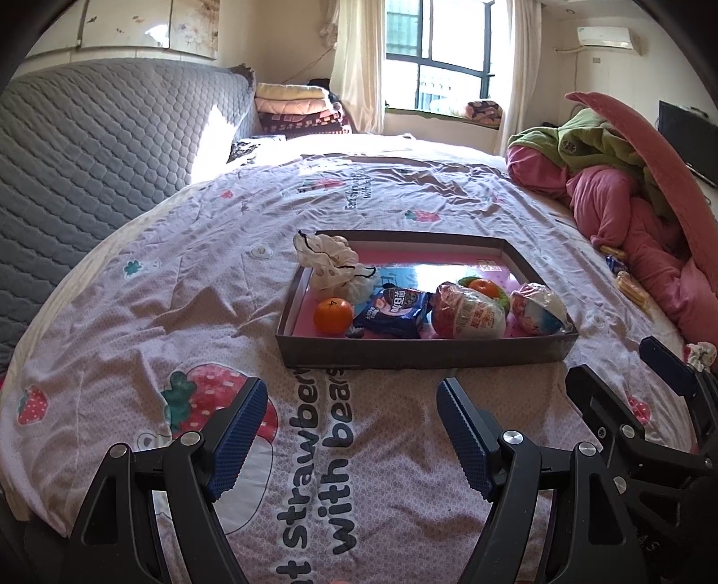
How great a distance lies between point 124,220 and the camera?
52.1 centimetres

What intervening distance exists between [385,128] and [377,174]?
7.245ft

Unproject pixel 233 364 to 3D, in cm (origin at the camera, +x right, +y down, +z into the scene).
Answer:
(-11.0, 5.1, 23.2)

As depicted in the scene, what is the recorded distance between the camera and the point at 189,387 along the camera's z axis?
20.7 centimetres

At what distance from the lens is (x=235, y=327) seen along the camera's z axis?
0.290 meters

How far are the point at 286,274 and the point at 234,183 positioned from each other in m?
0.489

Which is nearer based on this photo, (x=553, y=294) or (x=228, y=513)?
(x=228, y=513)

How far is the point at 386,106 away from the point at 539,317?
9.847 feet

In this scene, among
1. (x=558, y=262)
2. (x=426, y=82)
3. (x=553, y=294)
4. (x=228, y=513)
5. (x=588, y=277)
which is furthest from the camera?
(x=426, y=82)

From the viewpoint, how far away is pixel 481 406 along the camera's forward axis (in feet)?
0.675

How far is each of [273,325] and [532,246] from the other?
1.512ft

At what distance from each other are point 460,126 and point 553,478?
3.173 meters

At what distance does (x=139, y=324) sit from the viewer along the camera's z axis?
0.884 feet

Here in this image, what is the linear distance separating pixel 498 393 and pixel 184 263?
0.442 m

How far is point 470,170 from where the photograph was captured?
831mm

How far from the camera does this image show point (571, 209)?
637mm

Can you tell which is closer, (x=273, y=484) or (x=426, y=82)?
(x=273, y=484)

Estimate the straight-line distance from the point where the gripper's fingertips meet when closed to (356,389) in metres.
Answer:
0.094

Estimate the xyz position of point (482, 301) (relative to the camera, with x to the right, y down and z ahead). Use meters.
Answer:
(0.113, -0.006, 0.228)

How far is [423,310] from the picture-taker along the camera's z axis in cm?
25.8

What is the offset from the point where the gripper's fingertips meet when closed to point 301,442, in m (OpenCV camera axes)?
(-0.039, 0.065, 0.056)

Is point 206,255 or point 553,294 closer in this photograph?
point 553,294

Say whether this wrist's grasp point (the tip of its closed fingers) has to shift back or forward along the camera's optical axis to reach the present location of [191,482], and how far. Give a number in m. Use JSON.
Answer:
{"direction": "back", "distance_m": 0.079}

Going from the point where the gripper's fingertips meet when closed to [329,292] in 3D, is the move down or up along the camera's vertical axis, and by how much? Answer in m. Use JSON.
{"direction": "up", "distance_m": 0.051}

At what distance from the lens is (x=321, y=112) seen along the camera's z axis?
5.043ft

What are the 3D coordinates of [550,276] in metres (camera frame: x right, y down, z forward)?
(0.315, -0.050, 0.364)

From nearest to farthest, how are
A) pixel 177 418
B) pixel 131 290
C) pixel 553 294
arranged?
pixel 177 418
pixel 553 294
pixel 131 290
